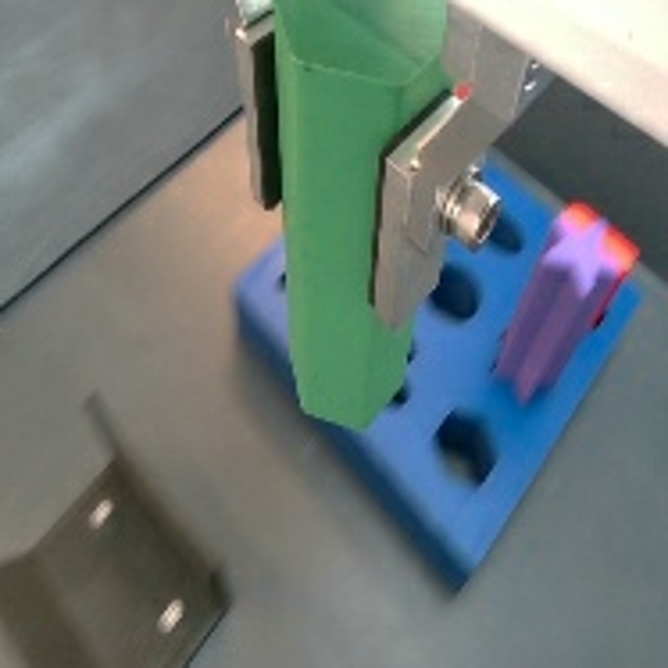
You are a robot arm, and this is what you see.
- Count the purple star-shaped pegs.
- Just one
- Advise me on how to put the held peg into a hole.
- Keep it upright, turn it until its sides line up with the matching hole, and lower it gently without forcing it.
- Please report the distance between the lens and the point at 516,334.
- 37.1 cm
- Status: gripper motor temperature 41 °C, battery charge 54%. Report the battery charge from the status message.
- The battery charge is 54%.
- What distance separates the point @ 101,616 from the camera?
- 35.9 cm
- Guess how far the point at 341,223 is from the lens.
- 12.9 cm
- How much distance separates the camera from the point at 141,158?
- 51.6 cm
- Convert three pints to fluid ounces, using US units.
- 48 US fluid ounces
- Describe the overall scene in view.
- A metal gripper is holding a green prism-shaped peg above a grey surface. Below it is a blue block with several holes, where a purple star-shaped peg and a red piece are standing. A dark metal bracket with two small holes or fasteners is at the lower left.
